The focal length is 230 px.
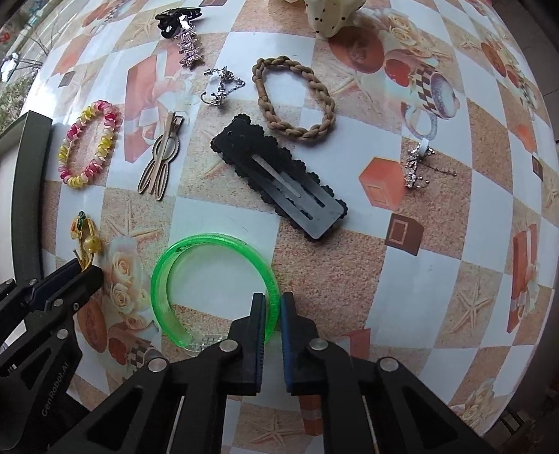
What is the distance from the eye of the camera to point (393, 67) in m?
0.123

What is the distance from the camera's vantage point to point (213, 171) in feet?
0.420

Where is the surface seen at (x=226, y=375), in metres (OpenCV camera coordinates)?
(-0.017, 0.048, 0.062)

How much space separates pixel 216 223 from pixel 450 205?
0.151 metres

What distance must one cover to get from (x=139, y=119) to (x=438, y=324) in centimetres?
25.7

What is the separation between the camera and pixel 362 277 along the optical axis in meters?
0.126

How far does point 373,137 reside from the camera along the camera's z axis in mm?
124

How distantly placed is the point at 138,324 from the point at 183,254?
0.221 ft

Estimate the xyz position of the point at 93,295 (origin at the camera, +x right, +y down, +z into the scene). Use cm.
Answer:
(-14.7, 5.1, 13.2)

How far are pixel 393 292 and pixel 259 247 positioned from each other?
3.39 inches

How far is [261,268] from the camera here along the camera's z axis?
0.119 metres

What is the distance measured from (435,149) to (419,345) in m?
0.135

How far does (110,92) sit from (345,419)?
0.798ft

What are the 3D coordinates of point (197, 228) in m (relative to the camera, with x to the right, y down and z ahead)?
(-0.048, 0.001, 0.129)

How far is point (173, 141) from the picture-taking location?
0.128 meters

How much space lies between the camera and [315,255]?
0.127 m

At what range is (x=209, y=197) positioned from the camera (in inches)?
5.05

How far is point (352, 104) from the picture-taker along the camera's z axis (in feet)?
0.408
